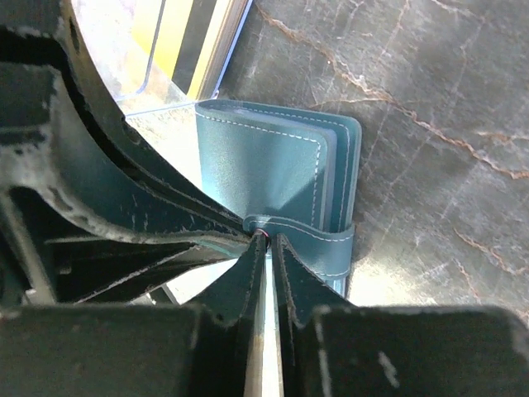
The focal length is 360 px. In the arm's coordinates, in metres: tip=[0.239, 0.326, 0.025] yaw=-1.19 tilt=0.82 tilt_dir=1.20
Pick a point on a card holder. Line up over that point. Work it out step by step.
Card holder: at (278, 152)
Going straight down, the gripper lands at: (298, 223)
Offset right in the picture ≈ 0.003 m
Offset up in the picture ≈ 0.038 m
Picture right, in the arm's axes = (cos(yaw), sin(yaw)) = (cos(-1.19), sin(-1.19)) = (0.372, -0.928)
Picture up, in the arm's axes = (-sin(yaw), cos(yaw)) = (0.928, 0.372)
Move = offset right · picture right + offset up · picture up = 0.003 · (0.372, -0.928) + 0.038 · (0.928, 0.372) = (0.036, 0.011) m
Goal = tip + move = (0.239, 0.326) + (0.036, 0.011) = (0.275, 0.337) m
Length of the move = √(0.036² + 0.011²) = 0.038 m
Lined up already (within 0.02 m)? 0.038 ≥ 0.02, so no
